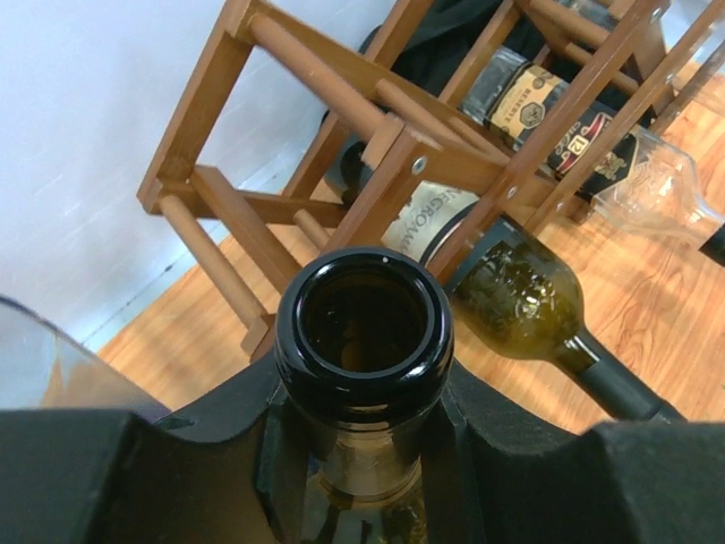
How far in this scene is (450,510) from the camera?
81 millimetres

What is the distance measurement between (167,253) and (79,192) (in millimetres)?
106

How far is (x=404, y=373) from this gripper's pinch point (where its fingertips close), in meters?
0.07

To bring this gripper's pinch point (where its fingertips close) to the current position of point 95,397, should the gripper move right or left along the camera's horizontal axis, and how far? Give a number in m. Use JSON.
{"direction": "left", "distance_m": 0.082}

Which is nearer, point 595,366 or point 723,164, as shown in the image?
point 595,366

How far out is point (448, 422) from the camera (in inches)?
3.31

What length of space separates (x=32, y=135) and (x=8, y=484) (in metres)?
0.34

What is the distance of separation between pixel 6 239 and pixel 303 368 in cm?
32.9

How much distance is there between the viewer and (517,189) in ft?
0.88

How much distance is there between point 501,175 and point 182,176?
0.17 metres

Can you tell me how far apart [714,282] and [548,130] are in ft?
0.91

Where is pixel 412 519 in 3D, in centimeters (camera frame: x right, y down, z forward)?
(1.4, 7.0, 13.6)

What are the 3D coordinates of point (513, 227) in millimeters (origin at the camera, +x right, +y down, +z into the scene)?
(97, -29, 312)

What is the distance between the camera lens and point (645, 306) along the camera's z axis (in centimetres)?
40.4

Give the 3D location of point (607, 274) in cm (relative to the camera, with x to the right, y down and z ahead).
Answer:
(21.4, 0.3, 42.1)

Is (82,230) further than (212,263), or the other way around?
(82,230)

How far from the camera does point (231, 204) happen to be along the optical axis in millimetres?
267

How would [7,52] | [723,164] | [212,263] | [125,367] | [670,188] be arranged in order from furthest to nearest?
[723,164] → [125,367] → [670,188] → [7,52] → [212,263]

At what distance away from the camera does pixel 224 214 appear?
0.26m

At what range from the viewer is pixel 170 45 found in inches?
13.36

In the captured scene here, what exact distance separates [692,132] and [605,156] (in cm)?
24.7

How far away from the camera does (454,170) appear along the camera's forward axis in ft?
0.73

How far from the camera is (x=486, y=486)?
2.31 inches

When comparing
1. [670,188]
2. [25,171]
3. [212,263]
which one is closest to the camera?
[212,263]

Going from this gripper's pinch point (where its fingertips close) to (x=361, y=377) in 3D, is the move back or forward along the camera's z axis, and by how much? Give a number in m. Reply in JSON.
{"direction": "back", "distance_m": 0.071}

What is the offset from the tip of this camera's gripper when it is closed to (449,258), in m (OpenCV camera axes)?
(0.048, -0.027, 0.131)
